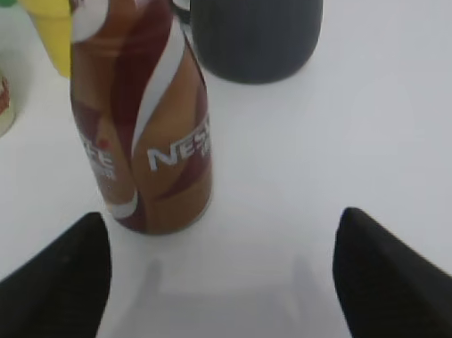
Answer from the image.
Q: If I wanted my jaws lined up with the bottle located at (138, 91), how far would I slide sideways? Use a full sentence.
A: For the fingers to line up with the bottle located at (138, 91), the hand should shift 2.8 centimeters left.
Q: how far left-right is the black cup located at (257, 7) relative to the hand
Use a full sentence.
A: Laterally, the black cup located at (257, 7) lies away from the gripper tips by 2.2 centimeters right.
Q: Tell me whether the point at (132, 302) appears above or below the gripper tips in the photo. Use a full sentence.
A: The point at (132, 302) appears below the gripper tips in the photo.
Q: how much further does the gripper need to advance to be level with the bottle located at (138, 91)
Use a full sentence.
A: The approach depth from the fingertips to the bottle located at (138, 91) is about 4.8 centimeters.
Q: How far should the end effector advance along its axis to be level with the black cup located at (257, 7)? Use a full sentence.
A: To be level with the black cup located at (257, 7), the gripper must still advance 16.2 centimeters.
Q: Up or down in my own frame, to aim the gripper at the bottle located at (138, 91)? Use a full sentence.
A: In the end effector's frame, pointing straight at the bottle located at (138, 91) requires the gripper to move up.
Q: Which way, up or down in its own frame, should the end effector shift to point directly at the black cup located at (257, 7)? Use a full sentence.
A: To aim directly at the black cup located at (257, 7), the end effector must shift, in its own frame, up.
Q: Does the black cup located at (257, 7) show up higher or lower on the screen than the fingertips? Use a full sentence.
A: In the photo, the black cup located at (257, 7) appears higher than the fingertips.
